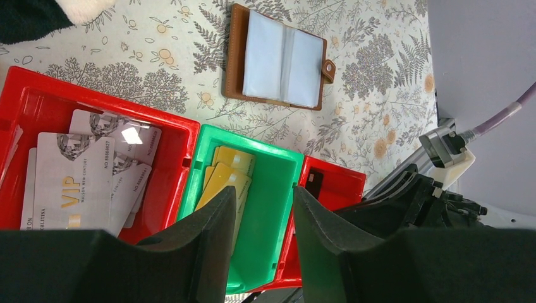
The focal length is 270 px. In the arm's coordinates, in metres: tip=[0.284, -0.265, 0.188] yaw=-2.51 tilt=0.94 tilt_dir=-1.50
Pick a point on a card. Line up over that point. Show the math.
Card: at (75, 156)
Where the gripper would land: (198, 165)
Gap right in the image ≈ -0.084 m
Gap up in the image ≈ 0.007 m
Image right, in the arm's axes = (cos(yaw), sin(yaw)) = (cos(-2.51), sin(-2.51)) = (-0.807, -0.590)
Image up, in the arm's axes = (-sin(yaw), cos(yaw)) = (0.590, -0.807)
Move = gap right · image right + gap up · image up = -0.084 · (-0.807, -0.590) + 0.007 · (0.590, -0.807) = (0.072, 0.044) m
Target = tip + move = (0.284, -0.265) + (0.072, 0.044) = (0.356, -0.221) m
Length of the move = √(0.072² + 0.044²) = 0.084 m
Already lined up (within 0.02 m)? 0.084 ≥ 0.02, so no
